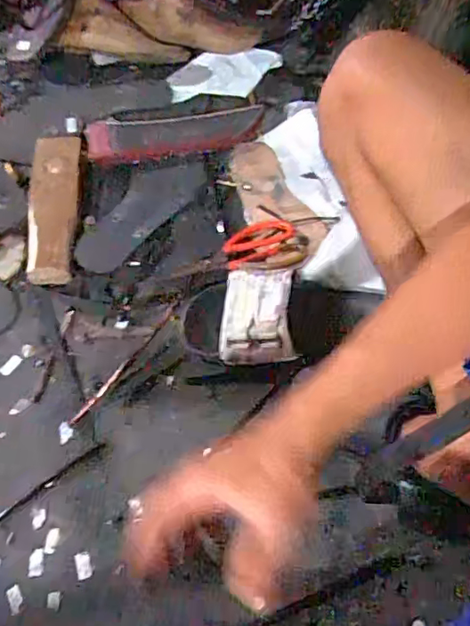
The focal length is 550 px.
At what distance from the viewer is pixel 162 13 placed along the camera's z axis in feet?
2.625

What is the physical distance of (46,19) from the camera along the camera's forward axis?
2.623 feet

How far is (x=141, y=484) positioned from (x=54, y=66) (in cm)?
64.3

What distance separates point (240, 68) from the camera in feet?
2.761

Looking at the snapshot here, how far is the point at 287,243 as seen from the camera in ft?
2.231

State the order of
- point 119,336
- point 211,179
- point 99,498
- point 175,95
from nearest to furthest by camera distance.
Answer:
point 99,498, point 119,336, point 211,179, point 175,95

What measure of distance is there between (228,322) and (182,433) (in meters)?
0.135

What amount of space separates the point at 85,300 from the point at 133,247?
8.9 cm

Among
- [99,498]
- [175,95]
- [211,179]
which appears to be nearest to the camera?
[99,498]

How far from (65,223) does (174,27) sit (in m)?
0.356

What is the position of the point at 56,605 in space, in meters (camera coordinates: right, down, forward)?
(-0.176, 0.290, 0.538)

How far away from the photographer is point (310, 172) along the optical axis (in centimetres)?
74.7

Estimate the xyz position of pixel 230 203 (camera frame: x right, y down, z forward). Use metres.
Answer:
(-0.007, -0.145, 0.728)

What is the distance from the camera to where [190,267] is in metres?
0.671

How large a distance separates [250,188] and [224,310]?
20.1 centimetres

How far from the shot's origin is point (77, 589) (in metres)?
0.542

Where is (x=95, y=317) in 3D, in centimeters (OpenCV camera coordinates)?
(-16.9, 0.6, 66.5)

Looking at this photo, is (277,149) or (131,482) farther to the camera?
(277,149)

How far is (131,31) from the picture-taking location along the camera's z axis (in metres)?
0.808

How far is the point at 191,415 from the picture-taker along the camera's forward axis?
2.014 feet

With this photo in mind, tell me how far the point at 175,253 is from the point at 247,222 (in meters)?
0.103

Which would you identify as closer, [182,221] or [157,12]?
[182,221]

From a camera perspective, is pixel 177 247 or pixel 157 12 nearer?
pixel 177 247
